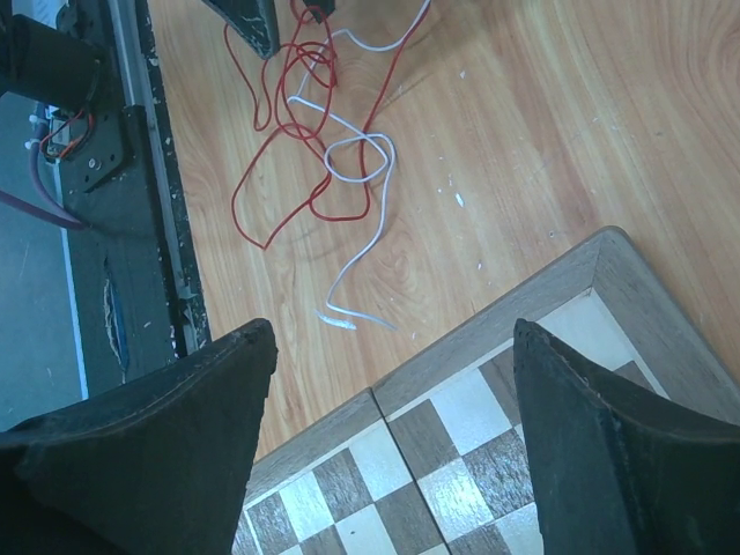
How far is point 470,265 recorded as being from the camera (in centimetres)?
26.1

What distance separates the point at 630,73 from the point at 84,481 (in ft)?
0.829

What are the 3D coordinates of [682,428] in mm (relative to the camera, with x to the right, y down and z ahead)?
(44, 21, 66)

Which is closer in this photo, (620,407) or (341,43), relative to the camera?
(620,407)

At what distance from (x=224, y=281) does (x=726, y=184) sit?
30.8 centimetres

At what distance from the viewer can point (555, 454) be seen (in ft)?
0.327

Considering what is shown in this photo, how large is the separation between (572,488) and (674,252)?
0.524 ft

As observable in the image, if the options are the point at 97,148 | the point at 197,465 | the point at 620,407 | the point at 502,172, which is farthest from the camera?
the point at 97,148

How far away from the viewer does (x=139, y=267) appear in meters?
0.419

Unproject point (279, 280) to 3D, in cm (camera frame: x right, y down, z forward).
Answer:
(-6.0, 0.2, 33.7)

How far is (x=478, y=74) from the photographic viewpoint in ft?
0.868

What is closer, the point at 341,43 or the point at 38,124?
the point at 341,43

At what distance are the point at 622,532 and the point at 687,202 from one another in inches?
7.26

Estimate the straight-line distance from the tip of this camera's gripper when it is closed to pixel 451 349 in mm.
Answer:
95

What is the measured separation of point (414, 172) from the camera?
28.3 cm

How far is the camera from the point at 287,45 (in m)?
0.346

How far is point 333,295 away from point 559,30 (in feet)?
0.629

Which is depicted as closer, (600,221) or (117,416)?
(117,416)

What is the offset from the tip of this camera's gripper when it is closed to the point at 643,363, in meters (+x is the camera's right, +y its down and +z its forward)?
(0.104, 0.017, 0.040)

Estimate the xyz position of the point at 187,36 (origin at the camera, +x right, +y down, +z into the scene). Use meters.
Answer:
(-0.147, -0.196, 0.411)

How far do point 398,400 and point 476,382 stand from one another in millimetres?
44

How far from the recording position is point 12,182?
552 mm

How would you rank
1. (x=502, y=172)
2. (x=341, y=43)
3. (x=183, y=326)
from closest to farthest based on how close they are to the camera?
(x=502, y=172)
(x=341, y=43)
(x=183, y=326)

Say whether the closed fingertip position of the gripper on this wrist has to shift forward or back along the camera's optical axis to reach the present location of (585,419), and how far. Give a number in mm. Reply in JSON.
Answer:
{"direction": "back", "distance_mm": 68}

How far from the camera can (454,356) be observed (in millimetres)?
235

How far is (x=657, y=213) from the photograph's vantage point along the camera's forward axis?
21.1 centimetres

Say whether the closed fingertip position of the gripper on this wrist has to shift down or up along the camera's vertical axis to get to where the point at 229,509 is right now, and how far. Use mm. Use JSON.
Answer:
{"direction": "down", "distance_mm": 36}
